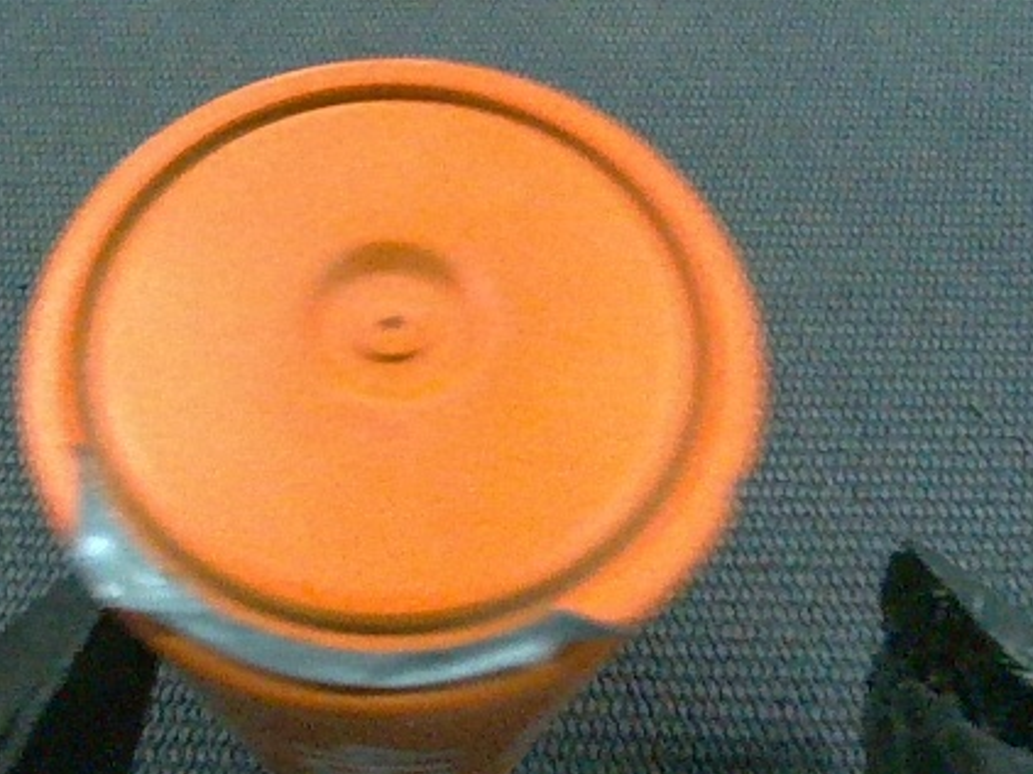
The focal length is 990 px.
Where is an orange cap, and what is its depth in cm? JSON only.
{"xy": [395, 344], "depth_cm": 6.0}
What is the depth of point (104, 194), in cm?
6.6
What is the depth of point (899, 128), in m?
0.17
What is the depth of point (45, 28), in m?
0.19
